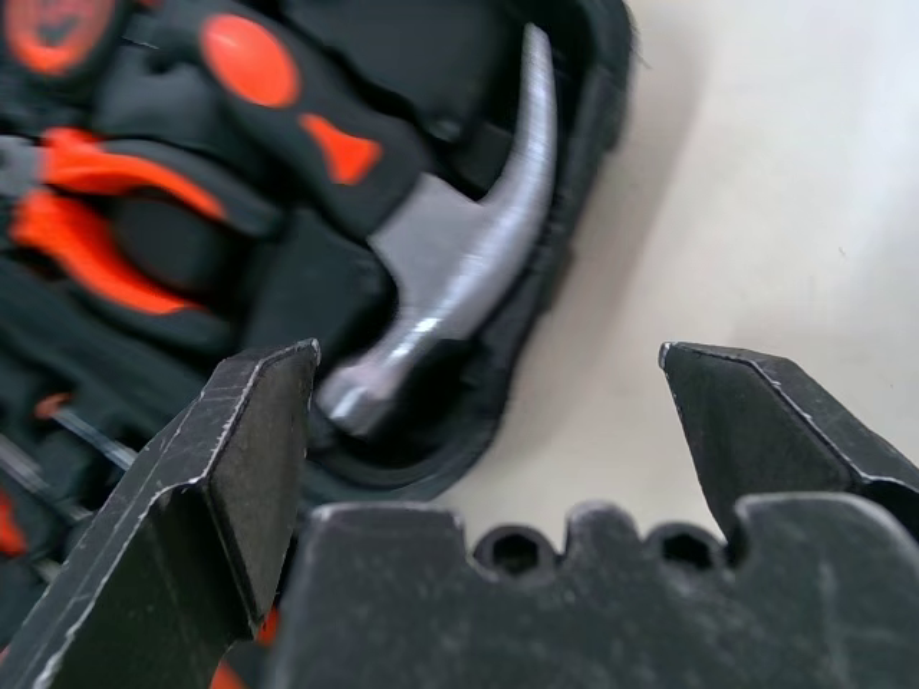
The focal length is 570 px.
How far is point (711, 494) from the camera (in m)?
0.09
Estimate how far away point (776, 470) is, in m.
0.07
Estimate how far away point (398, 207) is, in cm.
13.8
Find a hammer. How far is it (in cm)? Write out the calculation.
Position in the image: (453, 259)
Edges: (328, 414), (556, 105)
Apparent size = sqrt((556 - 328)**2 + (414 - 105)**2) = 384 px
Real size ~ 8.7 cm
Distance = focal length * real size / apparent size = 570 * 8.7 / 384 = 12.9 cm
